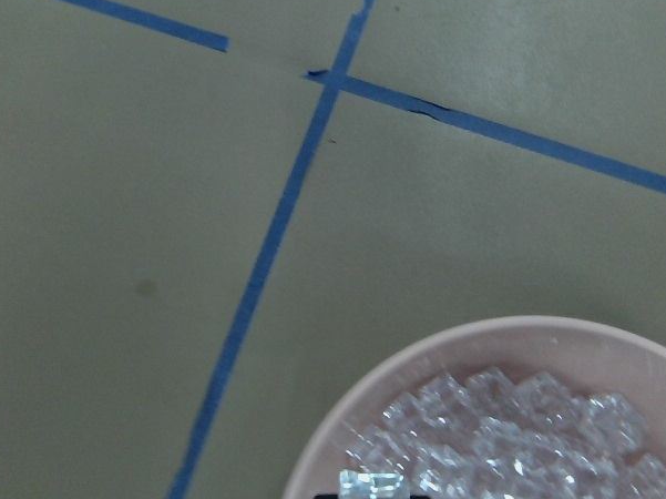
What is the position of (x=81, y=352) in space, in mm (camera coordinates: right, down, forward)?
(-146, 60, 296)

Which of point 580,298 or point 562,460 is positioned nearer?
point 562,460

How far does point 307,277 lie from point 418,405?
0.095 metres

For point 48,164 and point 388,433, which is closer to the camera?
point 388,433

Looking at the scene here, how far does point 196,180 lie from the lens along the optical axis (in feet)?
1.021

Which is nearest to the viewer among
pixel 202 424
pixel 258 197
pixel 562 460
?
pixel 562 460

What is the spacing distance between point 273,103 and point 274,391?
0.173 metres

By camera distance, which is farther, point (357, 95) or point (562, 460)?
point (357, 95)

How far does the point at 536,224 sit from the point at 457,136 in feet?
0.228

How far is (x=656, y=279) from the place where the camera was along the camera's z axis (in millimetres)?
291

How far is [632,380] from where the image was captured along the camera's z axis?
0.215 metres

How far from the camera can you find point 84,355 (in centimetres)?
29.6

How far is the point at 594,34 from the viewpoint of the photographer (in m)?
0.317

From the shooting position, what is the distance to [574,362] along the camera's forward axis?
224 millimetres

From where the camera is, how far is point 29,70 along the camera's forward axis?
1.074ft

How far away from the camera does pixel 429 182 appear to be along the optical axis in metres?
0.305

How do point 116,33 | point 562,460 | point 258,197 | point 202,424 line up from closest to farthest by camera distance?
point 562,460 < point 202,424 < point 258,197 < point 116,33

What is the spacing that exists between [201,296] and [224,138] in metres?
0.098

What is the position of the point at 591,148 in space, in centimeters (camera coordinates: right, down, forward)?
(15.3, -6.0, 30.5)

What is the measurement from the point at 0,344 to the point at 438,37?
0.323m

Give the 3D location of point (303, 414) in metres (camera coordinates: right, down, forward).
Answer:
(-0.017, 0.092, 0.286)

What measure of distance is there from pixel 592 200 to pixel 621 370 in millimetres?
122

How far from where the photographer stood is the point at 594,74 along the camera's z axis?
313mm
